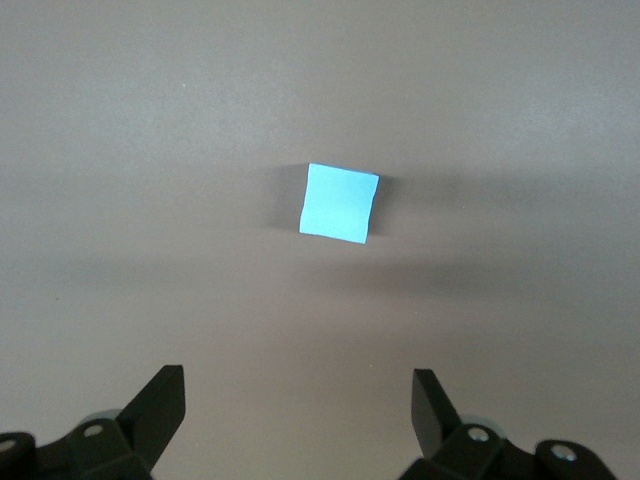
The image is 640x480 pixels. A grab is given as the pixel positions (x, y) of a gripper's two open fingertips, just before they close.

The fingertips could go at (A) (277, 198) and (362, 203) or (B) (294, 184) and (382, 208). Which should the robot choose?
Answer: B

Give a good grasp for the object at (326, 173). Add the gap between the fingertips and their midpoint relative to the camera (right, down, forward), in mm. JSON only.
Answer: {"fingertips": [[295, 192], [380, 208]], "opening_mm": 80, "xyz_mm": [14, -41, 361]}

